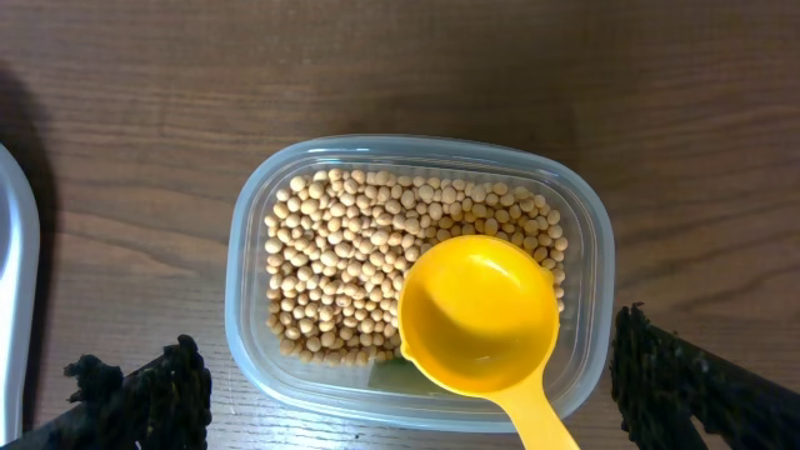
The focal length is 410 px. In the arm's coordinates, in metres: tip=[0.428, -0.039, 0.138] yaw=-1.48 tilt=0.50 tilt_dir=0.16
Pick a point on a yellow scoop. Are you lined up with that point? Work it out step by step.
Yellow scoop: at (479, 308)
Spot straight below the gripper: (403, 317)
Gap right in the picture ≈ 0.033 m
Gap up in the picture ≈ 0.004 m
Picture right, in the arm's axes = (cos(yaw), sin(yaw)) = (cos(-1.48), sin(-1.48)) = (0.091, -0.996)
Picture up, in the arm's axes = (-sin(yaw), cos(yaw)) = (0.996, 0.091)
Move = gap right × picture right + gap up × picture up = 0.033 × (0.091, -0.996) + 0.004 × (0.996, 0.091) = (0.007, -0.033) m
New position = tip + move = (0.428, -0.039) + (0.007, -0.033) = (0.435, -0.072) m
Length of the move = √(0.007² + (-0.033)²) = 0.034 m
Lined up (within 0.02 m)? 0.034 ≥ 0.02, so no
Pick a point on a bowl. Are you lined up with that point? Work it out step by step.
Bowl: at (381, 393)
Spot straight below the gripper: (403, 317)
Gap right in the picture ≈ -0.009 m
Gap up in the picture ≈ -0.033 m
Picture right, in the arm's axes = (cos(yaw), sin(yaw)) = (cos(-1.48), sin(-1.48)) = (0.091, -0.996)
Picture up, in the arm's axes = (-sin(yaw), cos(yaw)) = (0.996, 0.091)
Move = gap right × picture right + gap up × picture up = -0.009 × (0.091, -0.996) + (-0.033) × (0.996, 0.091) = (-0.034, 0.006) m
New position = tip + move = (0.428, -0.039) + (-0.034, 0.006) = (0.394, -0.033) m
Length of the move = √((-0.034)² + 0.006²) = 0.035 m
Lined up (within 0.02 m)? 0.035 ≥ 0.02, so no
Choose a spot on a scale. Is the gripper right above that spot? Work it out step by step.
Scale: at (18, 204)
Spot straight below the gripper: (403, 317)
Gap right in the picture ≈ -0.222 m
Gap up in the picture ≈ 0.053 m
Picture right, in the arm's axes = (cos(yaw), sin(yaw)) = (cos(-1.48), sin(-1.48)) = (0.091, -0.996)
Picture up, in the arm's axes = (-sin(yaw), cos(yaw)) = (0.996, 0.091)
Move = gap right × picture right + gap up × picture up = -0.222 × (0.091, -0.996) + 0.053 × (0.996, 0.091) = (0.033, 0.226) m
New position = tip + move = (0.428, -0.039) + (0.033, 0.226) = (0.461, 0.187) m
Length of the move = √(0.033² + 0.226²) = 0.228 m
Lined up (within 0.02 m)? 0.228 ≥ 0.02, so no
